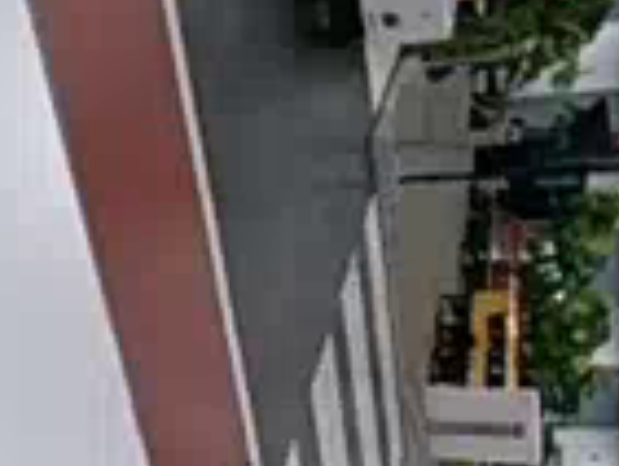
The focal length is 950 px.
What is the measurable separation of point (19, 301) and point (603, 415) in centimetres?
1361.0

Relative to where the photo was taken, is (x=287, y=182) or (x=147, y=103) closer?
(x=147, y=103)

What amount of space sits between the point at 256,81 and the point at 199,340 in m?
1.34

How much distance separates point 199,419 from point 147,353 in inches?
20.71

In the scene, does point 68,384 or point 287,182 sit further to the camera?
point 287,182

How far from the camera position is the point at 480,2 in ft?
29.26

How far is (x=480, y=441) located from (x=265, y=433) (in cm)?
416.8

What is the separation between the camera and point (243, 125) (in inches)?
151.36

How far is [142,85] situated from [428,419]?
5543mm

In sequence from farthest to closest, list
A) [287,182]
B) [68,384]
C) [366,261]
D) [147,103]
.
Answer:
1. [366,261]
2. [287,182]
3. [147,103]
4. [68,384]

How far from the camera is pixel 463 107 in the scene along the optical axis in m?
10.36

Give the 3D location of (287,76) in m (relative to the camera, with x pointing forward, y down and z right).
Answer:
(4.611, -0.735, -0.123)

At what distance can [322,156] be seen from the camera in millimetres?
5267

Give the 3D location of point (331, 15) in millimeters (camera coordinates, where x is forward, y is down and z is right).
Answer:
(5433, -1197, 95)

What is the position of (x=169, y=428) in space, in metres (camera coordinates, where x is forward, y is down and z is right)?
(2.879, 0.603, -0.437)

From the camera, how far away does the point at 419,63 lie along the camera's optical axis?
8761 mm

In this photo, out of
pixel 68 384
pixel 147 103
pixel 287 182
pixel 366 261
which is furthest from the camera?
pixel 366 261

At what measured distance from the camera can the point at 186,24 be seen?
3.23 m

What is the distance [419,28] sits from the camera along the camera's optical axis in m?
4.99

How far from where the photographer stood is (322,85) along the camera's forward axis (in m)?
5.36

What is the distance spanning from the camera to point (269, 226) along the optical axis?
13.716 ft

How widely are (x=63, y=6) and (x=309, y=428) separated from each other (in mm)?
2864
